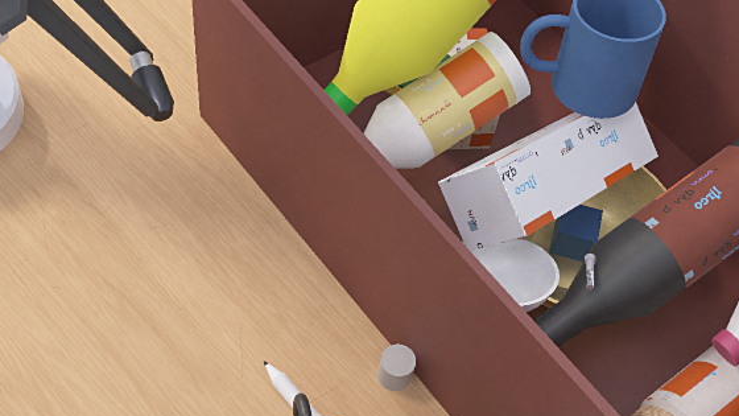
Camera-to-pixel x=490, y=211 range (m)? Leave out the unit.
0.870
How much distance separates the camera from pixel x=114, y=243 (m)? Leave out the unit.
0.992
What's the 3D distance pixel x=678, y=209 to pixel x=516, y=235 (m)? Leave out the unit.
0.140
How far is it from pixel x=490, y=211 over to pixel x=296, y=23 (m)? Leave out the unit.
0.317
